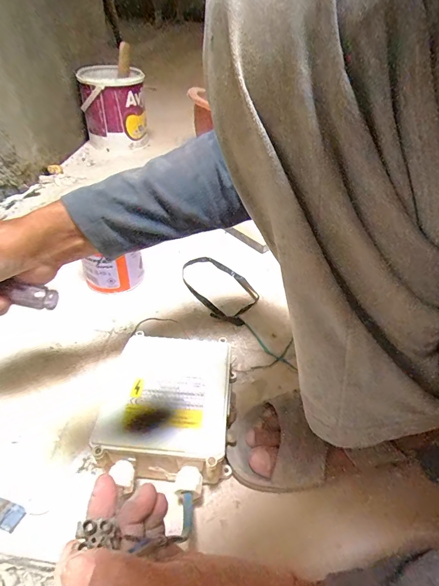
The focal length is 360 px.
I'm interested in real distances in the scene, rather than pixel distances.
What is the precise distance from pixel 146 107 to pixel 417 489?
3.738ft

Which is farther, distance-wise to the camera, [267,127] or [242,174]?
[242,174]

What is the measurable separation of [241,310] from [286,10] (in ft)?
1.573

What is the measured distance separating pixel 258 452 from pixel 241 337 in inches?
7.57

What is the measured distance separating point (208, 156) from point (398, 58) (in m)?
0.238

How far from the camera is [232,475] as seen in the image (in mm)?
392

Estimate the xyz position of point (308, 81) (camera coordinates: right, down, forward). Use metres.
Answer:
(0.032, -0.076, 0.130)

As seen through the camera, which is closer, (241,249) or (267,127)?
(267,127)

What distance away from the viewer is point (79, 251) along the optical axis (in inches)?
13.70

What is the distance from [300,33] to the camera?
0.402 ft

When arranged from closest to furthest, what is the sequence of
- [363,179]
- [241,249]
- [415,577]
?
[363,179], [415,577], [241,249]

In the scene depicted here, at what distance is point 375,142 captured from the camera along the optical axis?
13.5cm

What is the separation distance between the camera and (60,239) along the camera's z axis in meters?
0.329

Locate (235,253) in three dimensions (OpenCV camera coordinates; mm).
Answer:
(32, -82, 745)

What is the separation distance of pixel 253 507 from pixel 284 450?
67 millimetres

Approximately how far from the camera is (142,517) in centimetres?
23.3

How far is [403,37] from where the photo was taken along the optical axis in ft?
0.372

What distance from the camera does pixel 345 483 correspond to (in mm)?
395

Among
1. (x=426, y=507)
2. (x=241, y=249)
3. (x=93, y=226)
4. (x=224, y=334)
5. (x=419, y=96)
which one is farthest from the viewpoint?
(x=241, y=249)

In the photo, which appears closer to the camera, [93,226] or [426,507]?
[93,226]

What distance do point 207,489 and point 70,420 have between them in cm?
18.8

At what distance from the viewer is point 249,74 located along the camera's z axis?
14.0cm

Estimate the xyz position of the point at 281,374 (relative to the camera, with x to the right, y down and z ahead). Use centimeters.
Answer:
(8.5, 11.2, 49.6)
